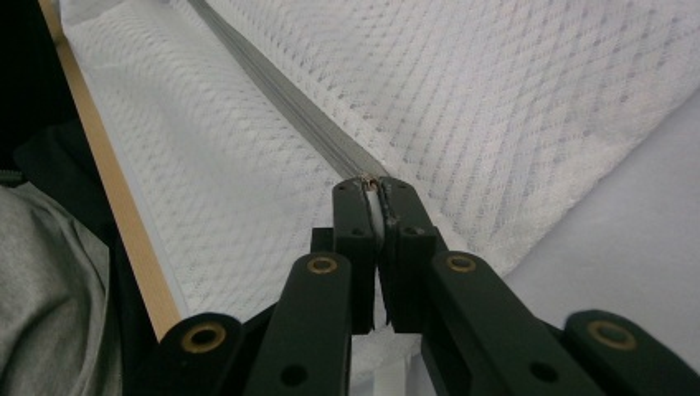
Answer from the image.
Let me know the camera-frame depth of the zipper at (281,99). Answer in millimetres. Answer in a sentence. The zipper at (281,99) appears at a camera distance of 179 mm.
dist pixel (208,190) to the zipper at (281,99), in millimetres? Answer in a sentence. The distance separating pixel (208,190) and the zipper at (281,99) is roughly 58 mm.
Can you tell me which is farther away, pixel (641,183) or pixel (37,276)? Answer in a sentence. In terms of distance to the camera, between pixel (641,183) and pixel (37,276) the larger belongs to pixel (37,276).
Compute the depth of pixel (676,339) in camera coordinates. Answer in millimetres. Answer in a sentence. The z-distance from the camera to pixel (676,339) is 89 mm.
